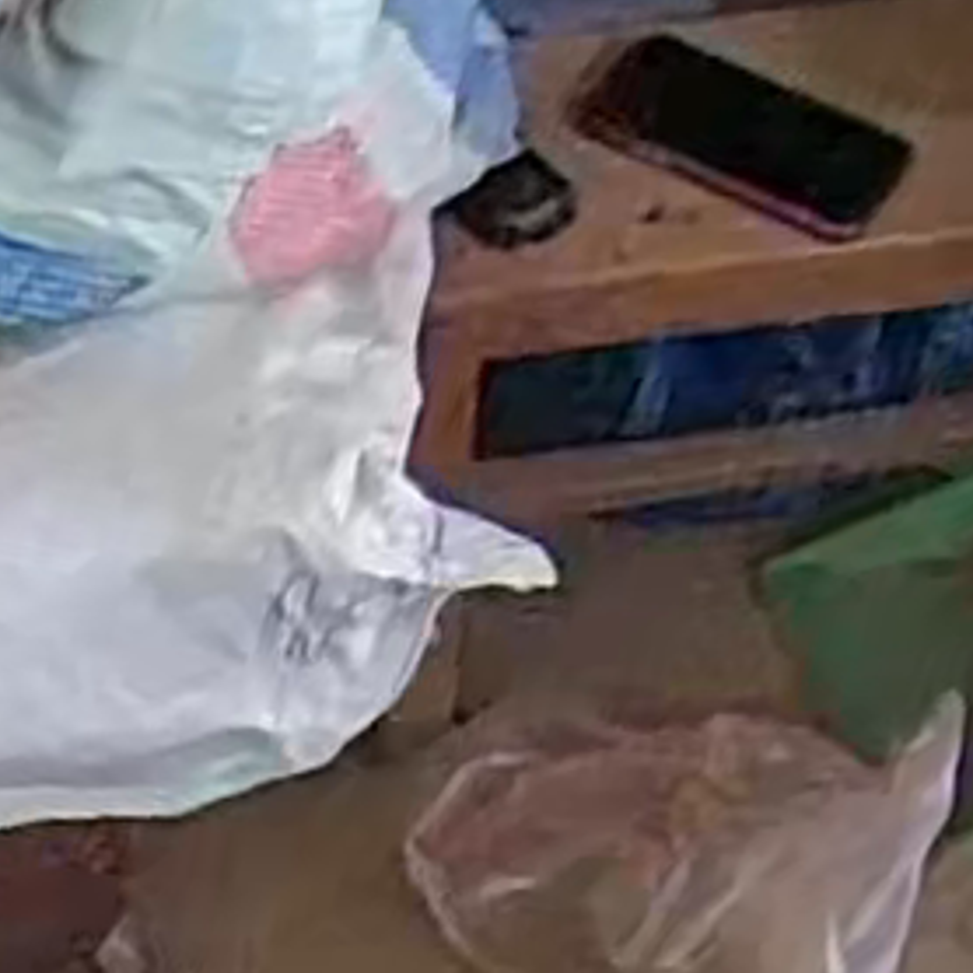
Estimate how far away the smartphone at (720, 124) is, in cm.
110.2
